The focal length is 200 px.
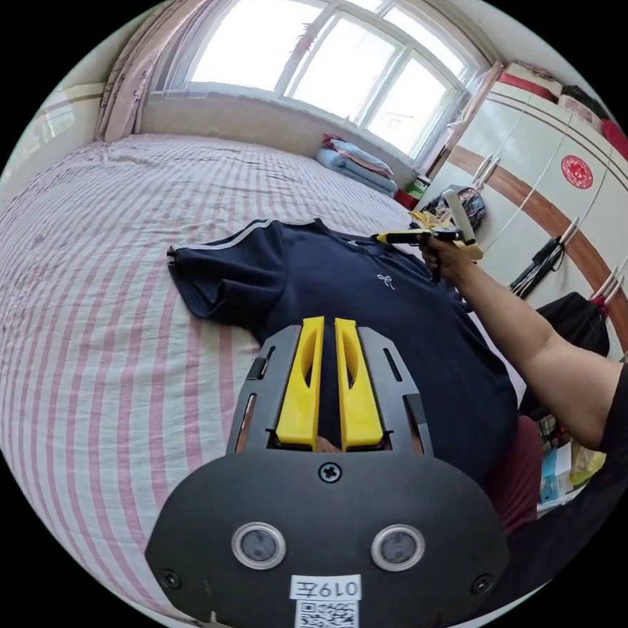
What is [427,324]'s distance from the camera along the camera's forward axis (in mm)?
480

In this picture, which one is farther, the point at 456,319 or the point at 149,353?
the point at 456,319

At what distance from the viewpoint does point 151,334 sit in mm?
238

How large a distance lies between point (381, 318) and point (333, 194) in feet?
2.987

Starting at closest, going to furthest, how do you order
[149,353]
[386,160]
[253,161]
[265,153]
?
[149,353]
[253,161]
[265,153]
[386,160]

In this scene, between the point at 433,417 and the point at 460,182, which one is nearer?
the point at 433,417

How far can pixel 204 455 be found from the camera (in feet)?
0.580

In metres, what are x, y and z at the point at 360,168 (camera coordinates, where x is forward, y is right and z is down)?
(1.628, 0.441, -1.452)

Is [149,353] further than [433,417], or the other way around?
[433,417]

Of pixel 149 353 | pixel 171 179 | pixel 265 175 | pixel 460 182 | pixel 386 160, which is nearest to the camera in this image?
pixel 149 353

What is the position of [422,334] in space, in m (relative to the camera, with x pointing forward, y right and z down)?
(0.444, 0.270, 0.050)

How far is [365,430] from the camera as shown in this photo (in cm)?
6.3

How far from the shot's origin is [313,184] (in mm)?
1005

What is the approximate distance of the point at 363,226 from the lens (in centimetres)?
81.3

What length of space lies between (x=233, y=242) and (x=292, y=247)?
14.5 centimetres

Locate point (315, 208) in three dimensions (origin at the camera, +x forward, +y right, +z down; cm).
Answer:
(74.2, 0.1, -42.8)

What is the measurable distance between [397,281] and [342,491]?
0.595 m

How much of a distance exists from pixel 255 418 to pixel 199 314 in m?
0.269

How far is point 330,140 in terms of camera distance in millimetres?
1764

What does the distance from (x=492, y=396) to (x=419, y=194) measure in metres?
3.144

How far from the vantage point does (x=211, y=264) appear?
33.3 cm

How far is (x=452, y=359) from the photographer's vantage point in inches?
16.84

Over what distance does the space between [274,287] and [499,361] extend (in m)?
0.732
